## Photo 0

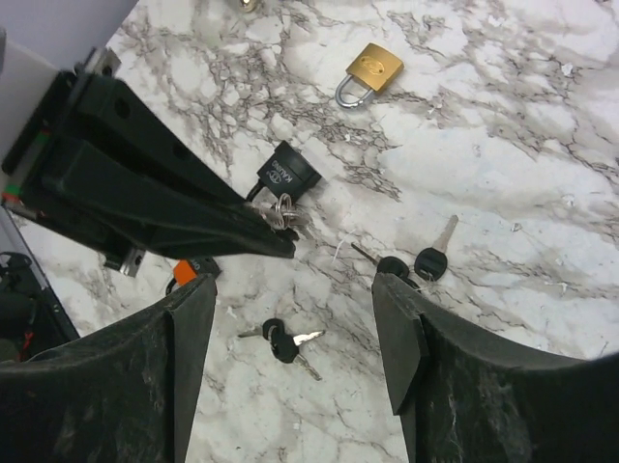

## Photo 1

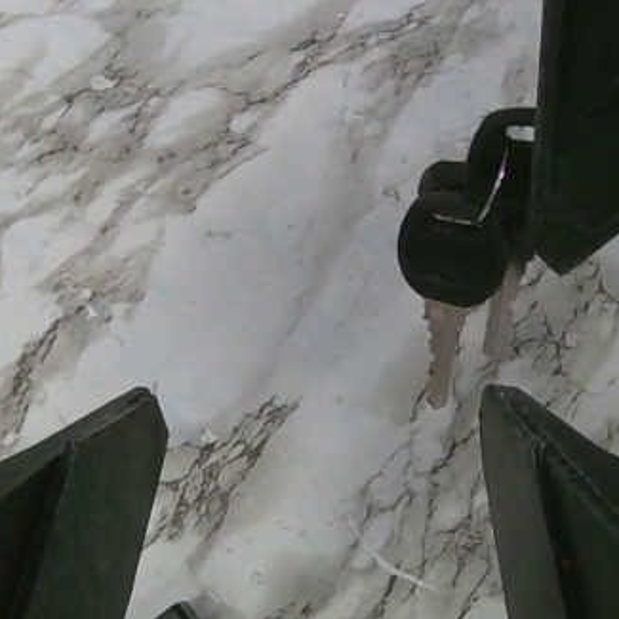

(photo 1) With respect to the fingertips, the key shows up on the right side of the frame.
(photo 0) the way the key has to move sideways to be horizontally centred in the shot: left.
